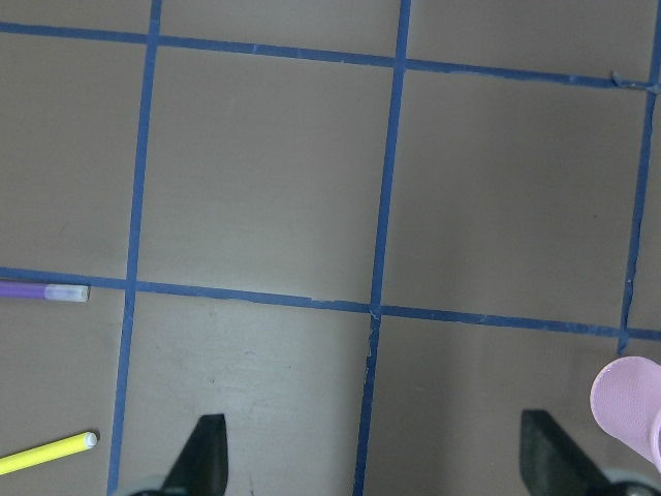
The distance between the lens and the surface at (643, 350) is 451mm.
The estimated depth of the surface at (606, 389) from the camera is 443mm.
The Euclidean distance from the surface at (111, 383) to the surface at (606, 389) measures 467mm.
Relative to the camera, the surface at (100, 338) sits at a depth of 454mm.
The surface at (230, 447) lies at roughly 457mm from the camera.
